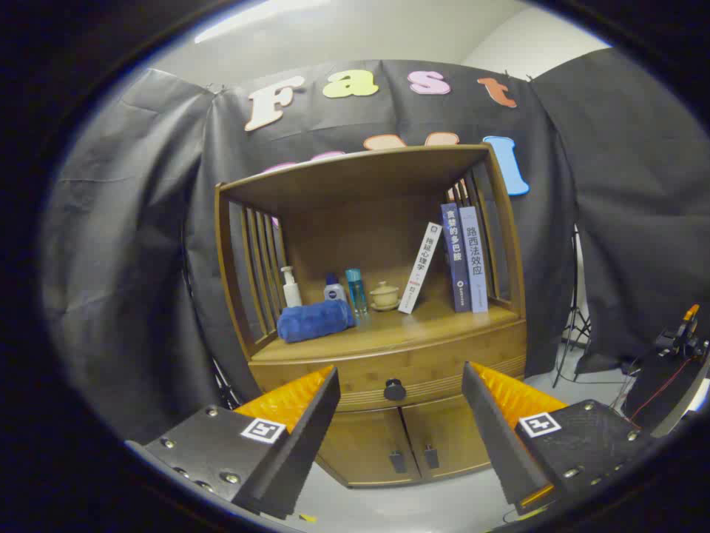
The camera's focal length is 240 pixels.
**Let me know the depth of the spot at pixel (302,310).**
55.1 centimeters

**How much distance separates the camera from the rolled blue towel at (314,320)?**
53.2 centimeters

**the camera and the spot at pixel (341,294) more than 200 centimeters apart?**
no

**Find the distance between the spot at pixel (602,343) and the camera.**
66.0 centimeters

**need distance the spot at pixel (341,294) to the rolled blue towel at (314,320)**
17.7 centimeters

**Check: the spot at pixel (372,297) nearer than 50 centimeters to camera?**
no

